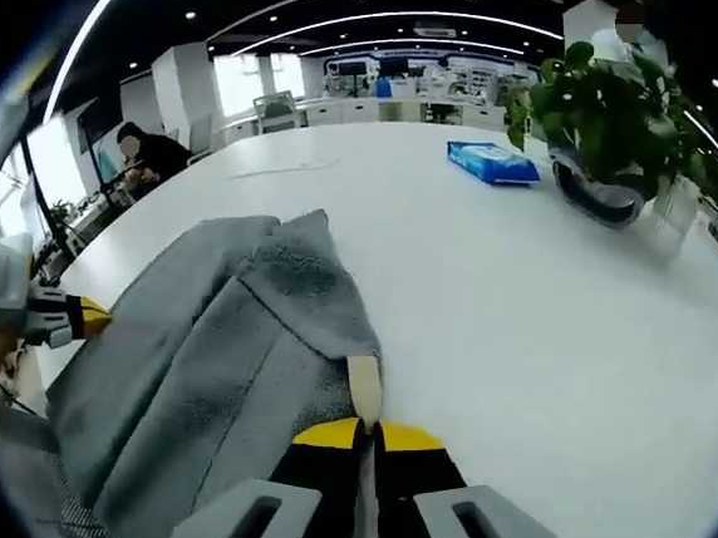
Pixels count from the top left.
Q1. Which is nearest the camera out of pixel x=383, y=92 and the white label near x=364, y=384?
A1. The white label near x=364, y=384

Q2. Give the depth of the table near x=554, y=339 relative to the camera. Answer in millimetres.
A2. 148 mm

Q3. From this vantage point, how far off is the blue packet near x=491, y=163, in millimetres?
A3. 354 mm

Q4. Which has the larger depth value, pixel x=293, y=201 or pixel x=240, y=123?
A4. Pixel x=240, y=123

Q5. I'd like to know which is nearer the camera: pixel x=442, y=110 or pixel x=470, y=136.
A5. Pixel x=470, y=136

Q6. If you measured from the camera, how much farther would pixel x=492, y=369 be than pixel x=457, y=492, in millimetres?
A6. 92 mm

